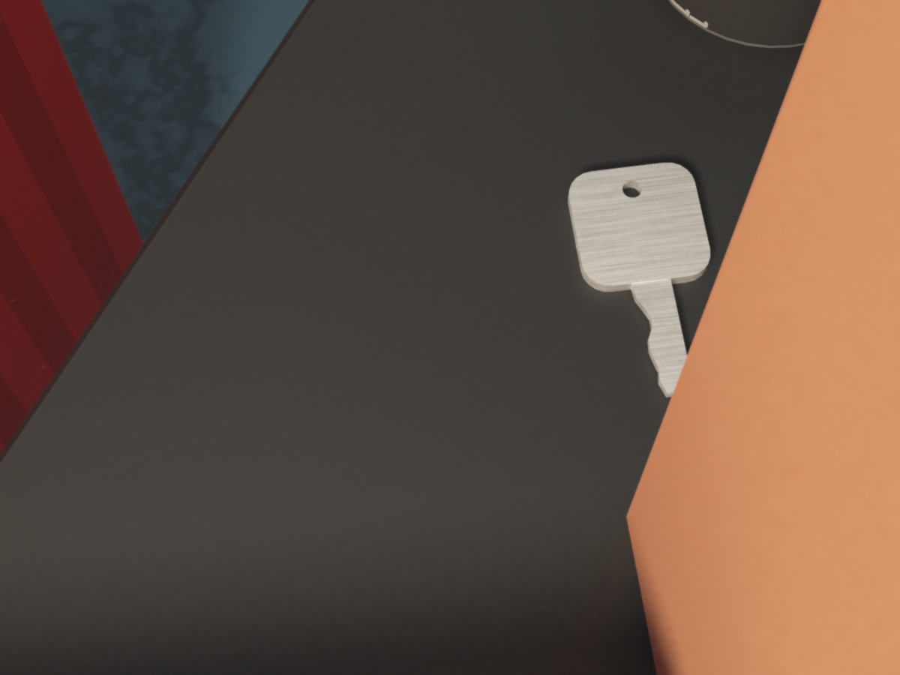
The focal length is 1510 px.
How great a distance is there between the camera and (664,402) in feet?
0.970

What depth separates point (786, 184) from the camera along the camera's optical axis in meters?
0.154

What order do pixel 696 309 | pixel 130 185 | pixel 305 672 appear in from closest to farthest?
pixel 305 672 → pixel 696 309 → pixel 130 185

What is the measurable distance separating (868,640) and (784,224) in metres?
0.043

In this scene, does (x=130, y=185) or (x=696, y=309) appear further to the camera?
(x=130, y=185)

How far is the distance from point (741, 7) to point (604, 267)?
6.2cm

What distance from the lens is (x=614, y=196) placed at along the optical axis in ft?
1.017

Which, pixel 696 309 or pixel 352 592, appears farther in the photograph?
pixel 696 309

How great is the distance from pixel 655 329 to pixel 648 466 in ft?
0.163

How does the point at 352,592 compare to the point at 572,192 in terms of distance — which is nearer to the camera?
the point at 352,592

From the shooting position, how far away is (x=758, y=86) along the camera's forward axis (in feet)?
1.063

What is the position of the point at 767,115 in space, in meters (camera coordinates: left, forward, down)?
(-0.068, 0.321, -0.047)

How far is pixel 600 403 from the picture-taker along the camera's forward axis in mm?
296

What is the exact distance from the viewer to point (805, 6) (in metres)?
0.309

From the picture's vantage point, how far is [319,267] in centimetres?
30.7

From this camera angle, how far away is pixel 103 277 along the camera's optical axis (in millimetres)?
964

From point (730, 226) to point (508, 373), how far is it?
0.057 meters

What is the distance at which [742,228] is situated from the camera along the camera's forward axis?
0.173m

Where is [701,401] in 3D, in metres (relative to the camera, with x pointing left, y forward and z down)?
(-0.035, 0.207, 0.009)

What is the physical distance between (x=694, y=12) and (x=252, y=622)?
0.515ft

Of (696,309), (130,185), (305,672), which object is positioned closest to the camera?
(305,672)

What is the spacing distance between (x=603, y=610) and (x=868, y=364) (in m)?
0.153

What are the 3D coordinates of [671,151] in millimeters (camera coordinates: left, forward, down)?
(-47, 318, -39)
